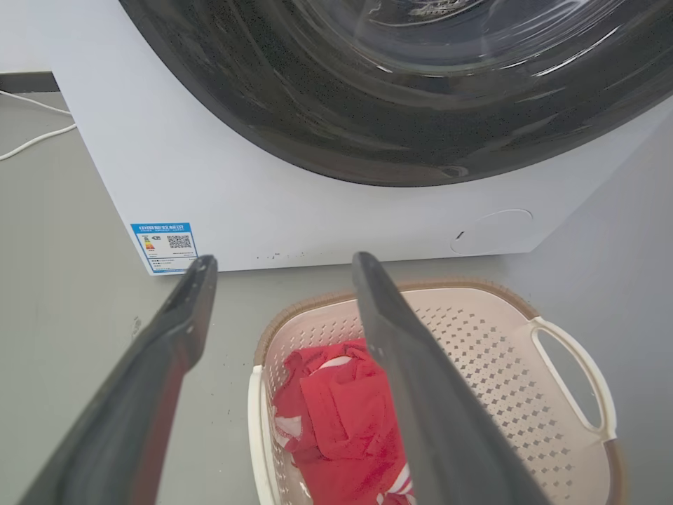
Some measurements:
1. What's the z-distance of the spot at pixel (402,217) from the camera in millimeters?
around 475 millimeters
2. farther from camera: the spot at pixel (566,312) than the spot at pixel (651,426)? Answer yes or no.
yes
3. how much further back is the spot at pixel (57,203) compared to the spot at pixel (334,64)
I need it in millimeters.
around 296 millimeters
